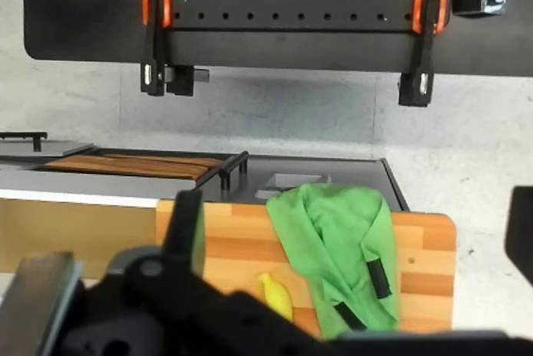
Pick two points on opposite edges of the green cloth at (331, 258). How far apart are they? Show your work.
Physical size ~ 13.3 cm
Opposite edges: (291, 264), (395, 251)
Size in pixels = sqrt((395 - 291)**2 + (264 - 251)**2) = 105 px
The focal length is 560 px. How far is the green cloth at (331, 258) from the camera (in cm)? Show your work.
Depth = focal length * physical size / size in pixels = 560 * 13.3 / 105 = 70.9 cm
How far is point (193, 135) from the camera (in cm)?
132.1
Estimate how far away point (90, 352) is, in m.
0.111
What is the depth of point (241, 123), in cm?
130.0
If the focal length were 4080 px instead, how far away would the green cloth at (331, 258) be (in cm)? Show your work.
Depth = focal length * physical size / size in pixels = 4080 * 13.3 / 105 = 516.8 cm
